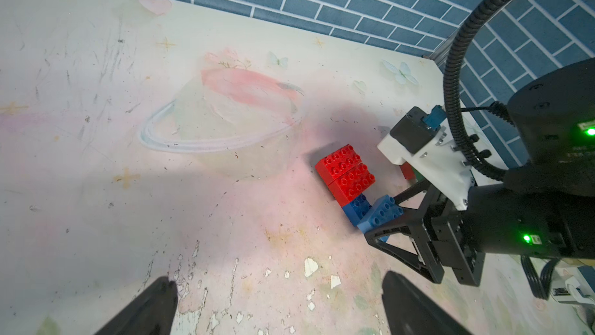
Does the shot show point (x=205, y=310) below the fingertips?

yes

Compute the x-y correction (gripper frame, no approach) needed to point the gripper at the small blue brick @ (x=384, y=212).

right: 13.4 centimetres / down: 9.9 centimetres

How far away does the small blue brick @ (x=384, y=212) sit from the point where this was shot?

about 27.7 centimetres

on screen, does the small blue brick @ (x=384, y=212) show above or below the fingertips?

above

